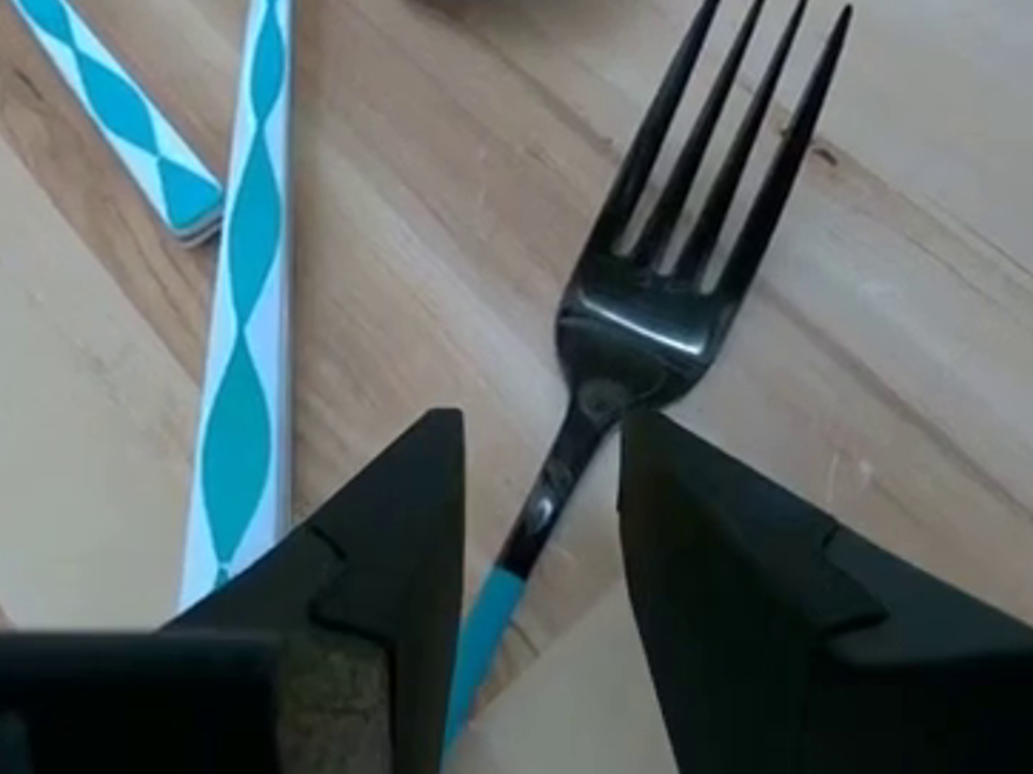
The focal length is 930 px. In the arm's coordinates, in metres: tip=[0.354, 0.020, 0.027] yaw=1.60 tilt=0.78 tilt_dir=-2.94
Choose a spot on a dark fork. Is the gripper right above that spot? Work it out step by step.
Dark fork: pixel (640, 321)
Where the gripper would land: (565, 489)
Offset right in the image ≈ 0.013 m
Offset up in the image ≈ 0.025 m
Image right, in the arm's axes = (cos(yaw), sin(yaw)) = (cos(1.60), sin(1.60)) = (-0.029, 1.000)
Image up, in the arm's axes = (-sin(yaw), cos(yaw)) = (-1.000, -0.029)
Move = offset right × image right + offset up × image up = 0.013 × (-0.029, 1.000) + 0.025 × (-1.000, -0.029) = (-0.025, 0.012) m
New position = tip + move = (0.354, 0.020) + (-0.025, 0.012) = (0.329, 0.032) m
Distance to move = √((-0.025)² + 0.012²) = 0.028 m
Lined up (within 0.02 m)? 0.028 ≥ 0.02, so no
